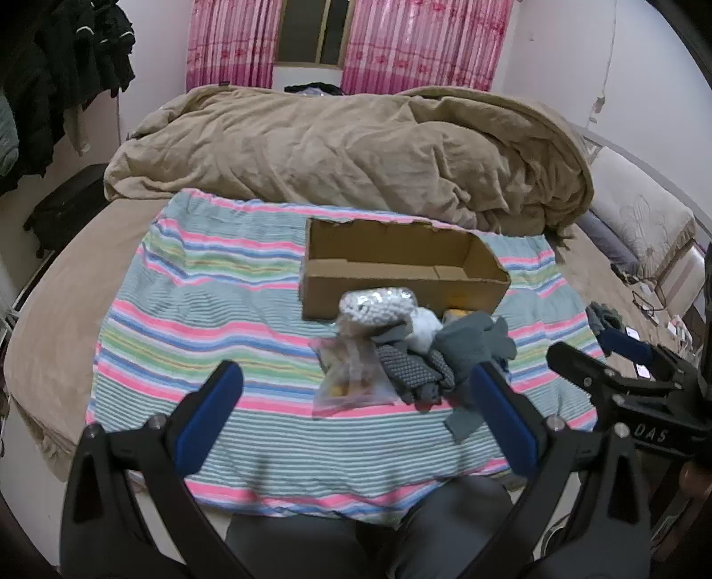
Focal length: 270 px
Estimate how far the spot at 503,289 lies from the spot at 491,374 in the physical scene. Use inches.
9.8 inches

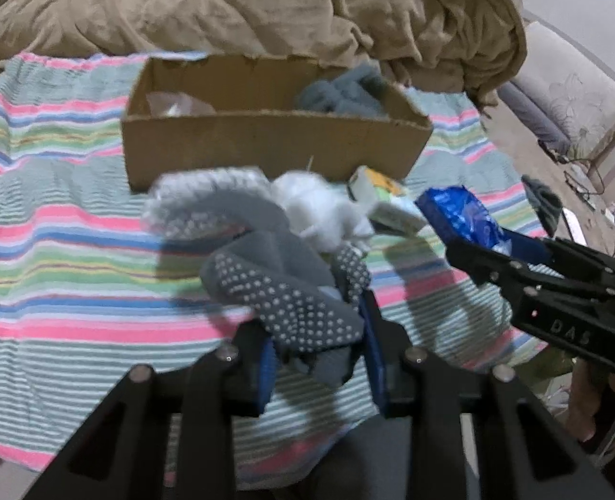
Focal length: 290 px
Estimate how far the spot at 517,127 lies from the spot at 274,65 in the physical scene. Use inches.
37.9 inches

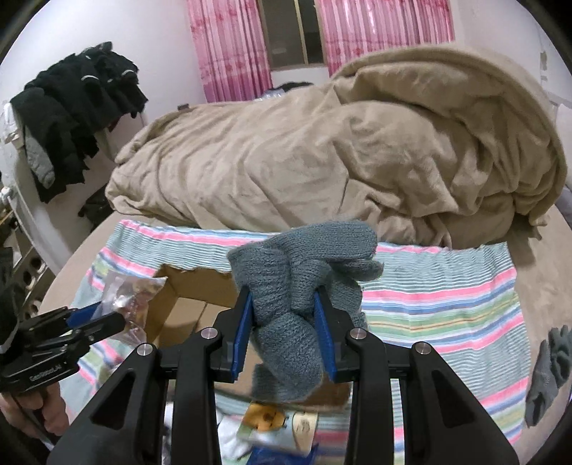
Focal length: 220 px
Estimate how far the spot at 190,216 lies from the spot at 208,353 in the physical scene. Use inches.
16.6 inches

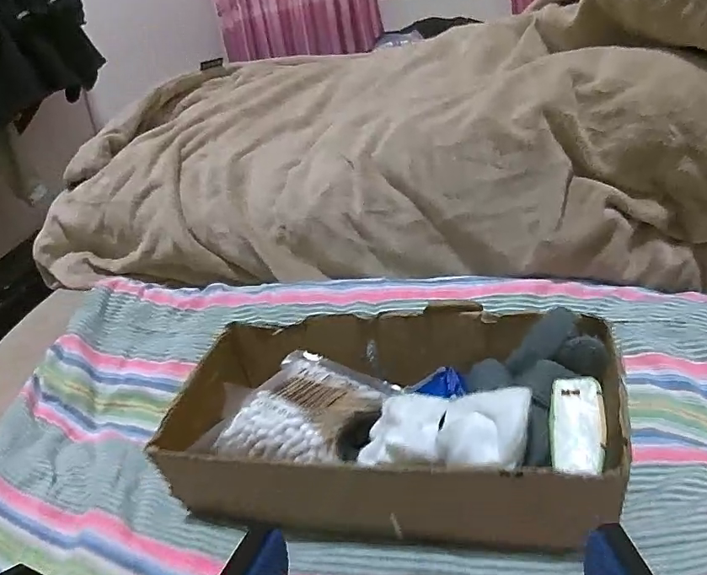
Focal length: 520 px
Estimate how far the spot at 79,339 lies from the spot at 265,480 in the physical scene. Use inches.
12.9 inches

